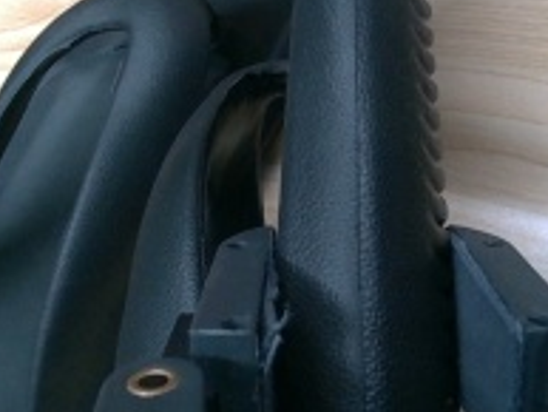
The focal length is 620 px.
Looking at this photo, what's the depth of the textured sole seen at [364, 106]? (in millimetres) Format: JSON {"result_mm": 98}
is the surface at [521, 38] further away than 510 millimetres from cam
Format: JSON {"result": false}
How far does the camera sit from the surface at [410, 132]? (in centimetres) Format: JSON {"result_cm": 10.1}
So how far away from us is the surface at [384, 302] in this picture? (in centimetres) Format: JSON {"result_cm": 8.4}
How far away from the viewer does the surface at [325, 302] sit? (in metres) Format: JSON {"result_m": 0.086}
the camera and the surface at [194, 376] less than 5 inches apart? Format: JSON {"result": true}
